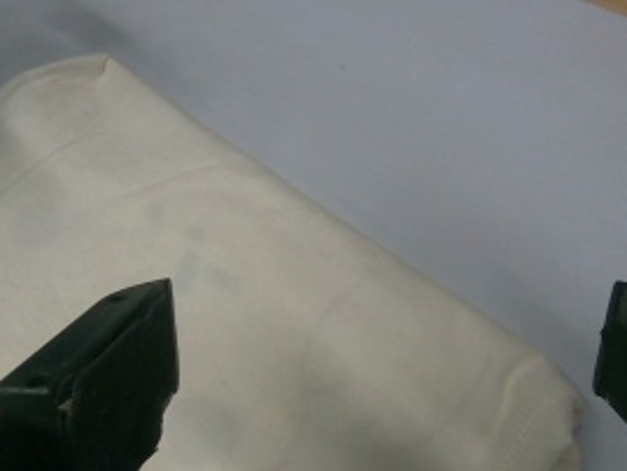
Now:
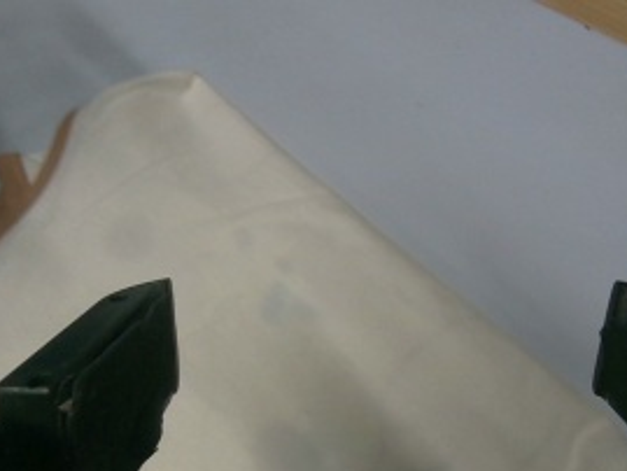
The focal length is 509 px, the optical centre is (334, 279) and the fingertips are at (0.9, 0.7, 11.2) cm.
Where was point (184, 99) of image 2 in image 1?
[97, 83]
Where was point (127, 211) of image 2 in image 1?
[34, 198]
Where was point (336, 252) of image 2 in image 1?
[251, 215]
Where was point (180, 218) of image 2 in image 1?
[90, 198]
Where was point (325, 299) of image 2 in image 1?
[239, 263]
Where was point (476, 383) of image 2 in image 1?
[402, 332]
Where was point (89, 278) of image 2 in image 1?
out of view
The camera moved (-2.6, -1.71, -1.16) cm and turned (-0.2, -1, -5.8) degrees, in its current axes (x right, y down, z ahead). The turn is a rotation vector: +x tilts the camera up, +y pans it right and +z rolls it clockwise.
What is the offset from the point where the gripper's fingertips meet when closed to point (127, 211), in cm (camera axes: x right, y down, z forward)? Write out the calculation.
In image 1: (34, 198)
Lens distortion: small
Without the rotation = (34, 198) rotated by (0.2, 1, 5.8) degrees = (55, 168)
Shift in x = 55 - 127 = -72 px
Pixels from centre = 55 - 334 = -279 px
Depth = (focal length × move right - pixels from centre × move ahead) / shift = (509 × (-2.6) - (-279) × (-1.16)) / (-72) = (-1323.4 - 323.64) / (-72) = -1647.04 / (-72) = 22.9 cm
Right of the camera = (x - centre x) × depth / focal length = (127 - 334) × 22.9 / 509 = -9.3 cm
Down from the camera = (y - centre y) × depth / focal length = (211 - 279) × 22.9 / 509 = -3.1 cm
Offset = (right, down, depth) - fingertips = (-9.3, -3.1, 22.9) - (0.9, 0.7, 11.2) = (-10.2, -3.8, 11.7) cm
Between the fingers? no
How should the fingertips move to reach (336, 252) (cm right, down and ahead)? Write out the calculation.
In image 1: (251, 215)
Lens distortion: small
Without the rotation = (251, 215) rotated by (0.2, 1, 5.8) degrees = (267, 206)
Shift in x = 267 - 336 = -69 px
Pixels from centre = 267 - 334 = -67 px
Depth = (focal length × move right - pixels from centre × move ahead) / shift = (509 × (-2.6) - (-67) × (-1.16)) / (-69) = (-1323.4 - 77.72) / (-69) = -1401.12 / (-69) = 20.3 cm
Right of the camera = (x - centre x) × depth / focal length = (336 - 334) × 20.3 / 509 = 0.1 cm
Down from the camera = (y - centre y) × depth / focal length = (252 - 279) × 20.3 / 509 = -1.1 cm
Offset = (right, down, depth) - fingertips = (0.1, -1.1, 20.3) - (0.9, 0.7, 11.2) = (-0.8, -1.8, 9.1) cm
Between the fingers? no
